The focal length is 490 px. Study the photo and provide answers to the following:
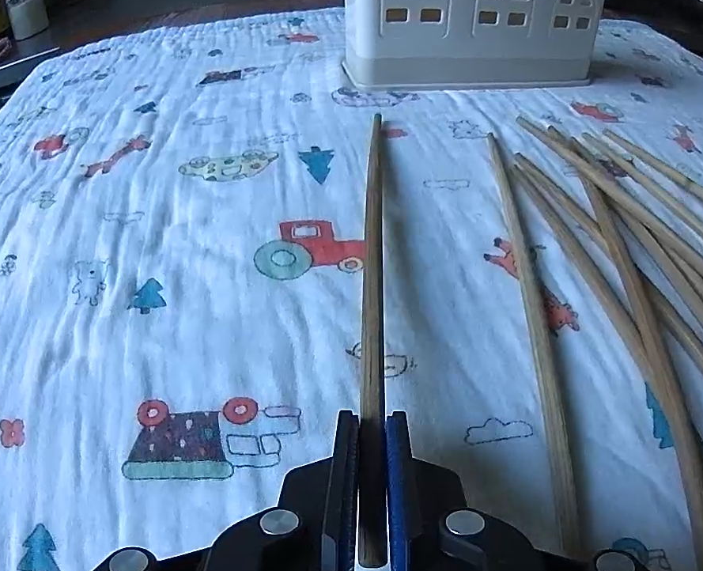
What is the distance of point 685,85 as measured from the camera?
370 mm

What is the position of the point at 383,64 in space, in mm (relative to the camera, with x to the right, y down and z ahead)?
(19, -145, 297)

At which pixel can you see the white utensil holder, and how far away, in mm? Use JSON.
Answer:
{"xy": [470, 5], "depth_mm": 270}

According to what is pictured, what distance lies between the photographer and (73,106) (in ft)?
1.051

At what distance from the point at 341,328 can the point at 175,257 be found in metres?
0.080

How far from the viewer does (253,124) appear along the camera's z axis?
0.892 ft

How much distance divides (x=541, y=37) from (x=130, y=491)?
0.353 metres

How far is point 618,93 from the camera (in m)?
0.326

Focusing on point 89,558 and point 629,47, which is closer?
point 89,558

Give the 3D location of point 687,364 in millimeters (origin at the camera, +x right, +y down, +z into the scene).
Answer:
(129, 29, 153)

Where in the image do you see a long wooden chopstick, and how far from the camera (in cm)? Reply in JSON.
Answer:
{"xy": [370, 251], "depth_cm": 18.3}

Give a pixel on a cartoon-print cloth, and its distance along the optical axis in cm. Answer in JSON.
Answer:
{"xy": [115, 283], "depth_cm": 18.5}

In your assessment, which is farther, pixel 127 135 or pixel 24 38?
pixel 24 38

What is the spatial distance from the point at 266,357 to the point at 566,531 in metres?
0.109

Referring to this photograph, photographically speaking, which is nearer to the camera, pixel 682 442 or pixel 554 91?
pixel 682 442

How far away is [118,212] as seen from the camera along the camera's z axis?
21.8 centimetres

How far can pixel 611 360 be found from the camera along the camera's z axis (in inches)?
6.17

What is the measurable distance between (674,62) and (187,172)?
20.57 inches

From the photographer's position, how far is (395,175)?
231 mm

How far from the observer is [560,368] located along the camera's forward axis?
6.13 inches
